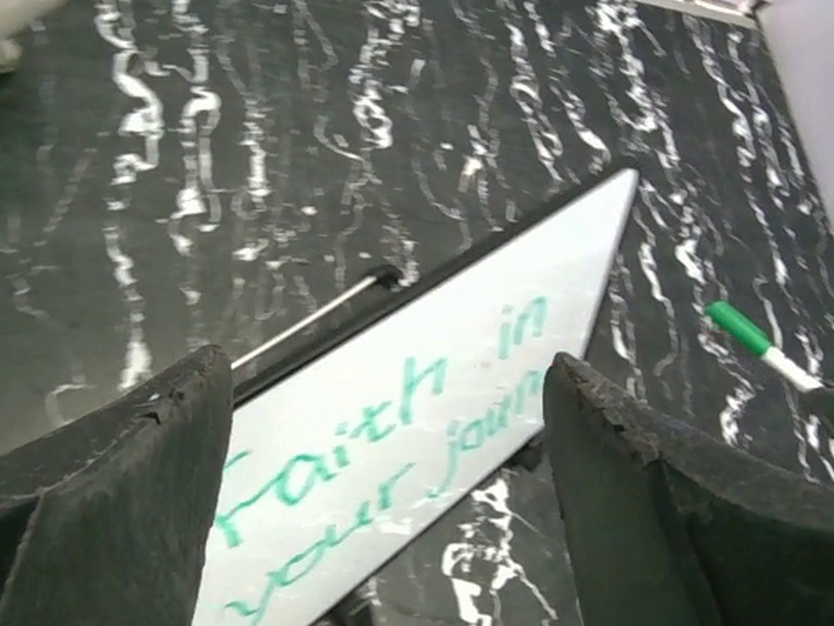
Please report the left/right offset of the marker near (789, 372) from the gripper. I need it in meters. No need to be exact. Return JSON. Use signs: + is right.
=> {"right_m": 0.23}
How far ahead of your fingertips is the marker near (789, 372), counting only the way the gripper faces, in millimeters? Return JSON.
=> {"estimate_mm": 147}
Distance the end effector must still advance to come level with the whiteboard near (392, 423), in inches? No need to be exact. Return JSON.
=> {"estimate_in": 3}
